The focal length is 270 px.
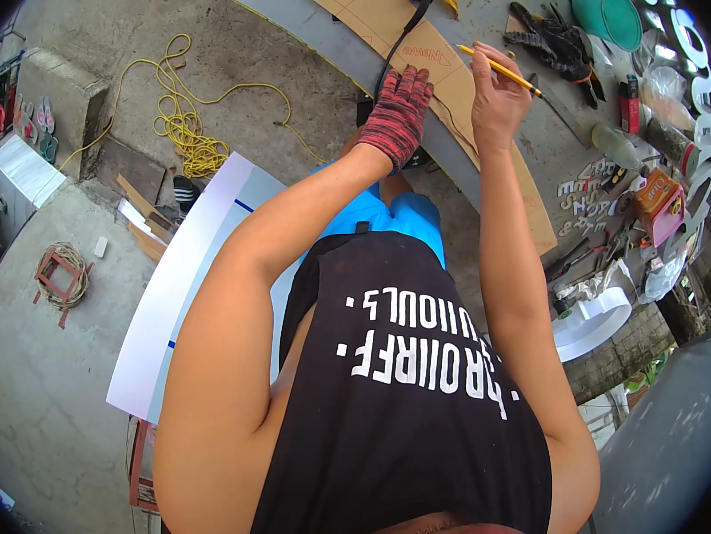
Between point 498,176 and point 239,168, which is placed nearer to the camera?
point 498,176

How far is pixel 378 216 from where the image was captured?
1.903 feet

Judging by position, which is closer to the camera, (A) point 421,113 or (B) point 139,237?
(A) point 421,113

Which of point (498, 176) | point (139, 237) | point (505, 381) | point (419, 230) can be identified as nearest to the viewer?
point (505, 381)

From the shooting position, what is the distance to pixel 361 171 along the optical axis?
353 mm

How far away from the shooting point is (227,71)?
897 millimetres

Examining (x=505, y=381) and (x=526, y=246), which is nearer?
(x=505, y=381)

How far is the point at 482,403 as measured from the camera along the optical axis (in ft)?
0.619

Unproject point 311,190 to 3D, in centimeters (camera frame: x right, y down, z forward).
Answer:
(-5.4, -9.5, 32.8)

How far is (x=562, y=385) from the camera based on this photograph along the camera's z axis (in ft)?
0.705

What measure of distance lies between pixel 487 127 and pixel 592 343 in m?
1.679

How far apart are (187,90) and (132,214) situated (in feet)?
2.233

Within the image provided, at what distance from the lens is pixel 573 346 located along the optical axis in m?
1.164

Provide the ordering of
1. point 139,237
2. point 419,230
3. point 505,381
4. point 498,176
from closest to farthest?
point 505,381 < point 498,176 < point 419,230 < point 139,237

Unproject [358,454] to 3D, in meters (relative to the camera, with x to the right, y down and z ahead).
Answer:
(0.003, 0.126, 0.153)

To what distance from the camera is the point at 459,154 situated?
47.8 cm

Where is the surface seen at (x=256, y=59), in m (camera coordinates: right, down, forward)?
(-0.425, -0.902, 0.872)

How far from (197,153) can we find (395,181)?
1.037 meters

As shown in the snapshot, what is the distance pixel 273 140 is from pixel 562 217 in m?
1.243

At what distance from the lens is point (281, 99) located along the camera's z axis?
40.72 inches

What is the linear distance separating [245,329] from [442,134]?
1.510 feet

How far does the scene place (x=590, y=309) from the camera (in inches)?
33.68

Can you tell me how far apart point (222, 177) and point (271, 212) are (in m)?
1.022
